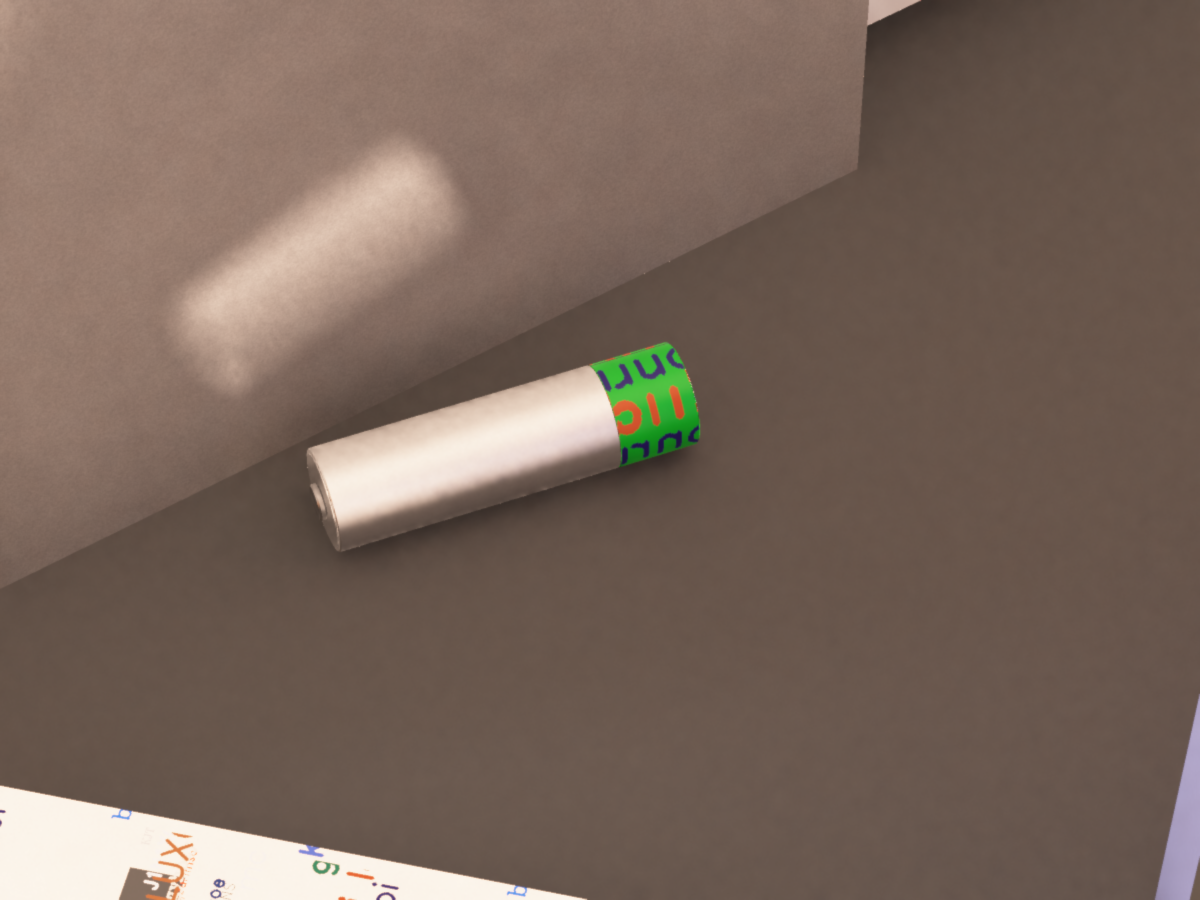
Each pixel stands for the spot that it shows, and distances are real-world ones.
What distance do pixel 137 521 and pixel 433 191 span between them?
0.077 m

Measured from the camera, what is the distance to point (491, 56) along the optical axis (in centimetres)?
58.6

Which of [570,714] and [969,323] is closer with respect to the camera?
[570,714]

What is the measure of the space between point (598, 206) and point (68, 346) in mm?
103

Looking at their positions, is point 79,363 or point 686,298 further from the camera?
point 686,298

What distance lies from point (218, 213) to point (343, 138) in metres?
0.023

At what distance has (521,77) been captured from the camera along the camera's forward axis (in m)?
0.594

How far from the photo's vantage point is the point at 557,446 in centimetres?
61.0

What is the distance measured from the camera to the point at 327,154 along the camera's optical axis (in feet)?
1.902

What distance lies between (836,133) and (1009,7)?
5.8cm

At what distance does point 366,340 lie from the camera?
620 mm

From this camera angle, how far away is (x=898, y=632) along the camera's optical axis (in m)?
0.604

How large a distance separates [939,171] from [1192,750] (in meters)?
0.176

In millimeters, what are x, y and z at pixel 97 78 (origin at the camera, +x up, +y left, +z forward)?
(55, 75, 538)

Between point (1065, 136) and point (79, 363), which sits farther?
point (1065, 136)

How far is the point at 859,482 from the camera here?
2.045 feet

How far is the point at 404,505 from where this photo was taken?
1.986 ft

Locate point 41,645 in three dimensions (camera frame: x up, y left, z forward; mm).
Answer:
(-33, 93, 604)

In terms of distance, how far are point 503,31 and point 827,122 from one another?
8.9cm

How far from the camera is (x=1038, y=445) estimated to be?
628mm

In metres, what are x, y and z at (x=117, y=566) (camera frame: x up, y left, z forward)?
(-0.020, 0.082, 0.614)
